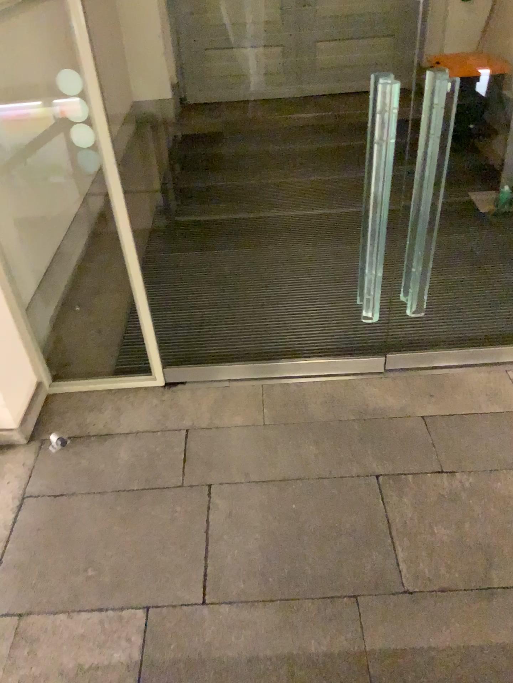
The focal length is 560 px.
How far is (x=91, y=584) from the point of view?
2242mm

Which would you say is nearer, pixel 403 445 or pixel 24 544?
pixel 24 544

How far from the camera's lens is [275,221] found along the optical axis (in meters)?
4.74

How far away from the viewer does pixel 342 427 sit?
286 cm

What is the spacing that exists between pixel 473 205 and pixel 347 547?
3488 millimetres

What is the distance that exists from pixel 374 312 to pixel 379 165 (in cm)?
74

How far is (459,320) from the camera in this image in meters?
3.46

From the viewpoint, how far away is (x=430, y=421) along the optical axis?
286 centimetres

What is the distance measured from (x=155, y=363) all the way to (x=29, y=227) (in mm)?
1193

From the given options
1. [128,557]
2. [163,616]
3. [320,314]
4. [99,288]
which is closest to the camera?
[163,616]

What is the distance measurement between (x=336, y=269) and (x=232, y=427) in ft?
5.51

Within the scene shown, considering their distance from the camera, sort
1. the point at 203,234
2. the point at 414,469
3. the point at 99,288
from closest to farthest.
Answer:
the point at 414,469, the point at 99,288, the point at 203,234

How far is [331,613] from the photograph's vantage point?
2090mm

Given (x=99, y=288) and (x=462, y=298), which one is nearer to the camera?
(x=462, y=298)

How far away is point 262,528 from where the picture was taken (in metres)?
2.41

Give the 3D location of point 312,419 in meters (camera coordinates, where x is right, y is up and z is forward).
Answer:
(0.30, -0.44, 2.92)

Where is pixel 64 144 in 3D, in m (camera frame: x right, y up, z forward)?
(-1.39, 1.38, 4.09)

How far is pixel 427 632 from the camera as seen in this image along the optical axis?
203 cm

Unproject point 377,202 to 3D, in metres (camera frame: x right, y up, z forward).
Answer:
(0.56, 0.61, 2.62)

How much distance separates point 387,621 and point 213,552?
2.37 ft

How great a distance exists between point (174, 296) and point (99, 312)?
522 millimetres

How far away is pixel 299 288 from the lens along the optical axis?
391 centimetres

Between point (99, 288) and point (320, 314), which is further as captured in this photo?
point (99, 288)
